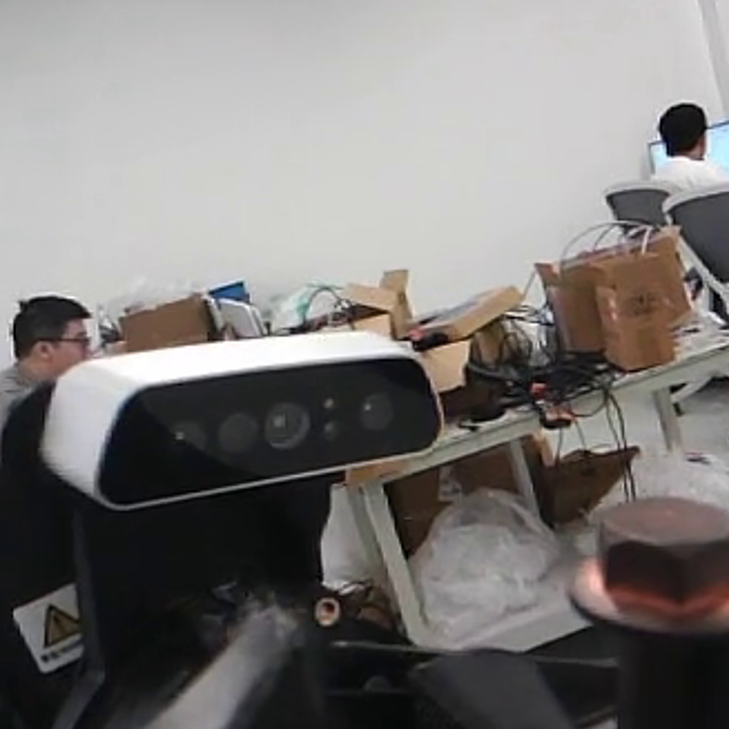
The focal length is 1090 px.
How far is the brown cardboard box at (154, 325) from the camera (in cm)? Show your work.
Physical span ≈ 27.4 cm
Opposite edges: (121, 330), (207, 318)
Span in pixels = √((207 - 121)² + (330 - 318)²) = 87 px
Depth = focal length · physical span / span in pixels = 1090 · 27.4 / 87 = 343.3 cm
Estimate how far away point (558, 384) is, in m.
2.513
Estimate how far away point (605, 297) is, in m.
2.566
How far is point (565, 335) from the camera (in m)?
2.681
